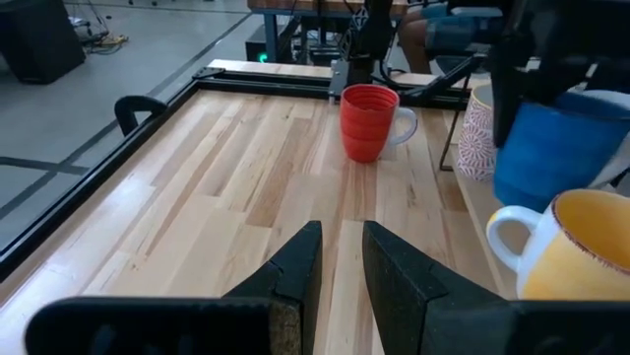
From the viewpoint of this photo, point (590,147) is 0.26 metres away.
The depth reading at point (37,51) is 2.67 metres.
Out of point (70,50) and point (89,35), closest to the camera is point (70,50).
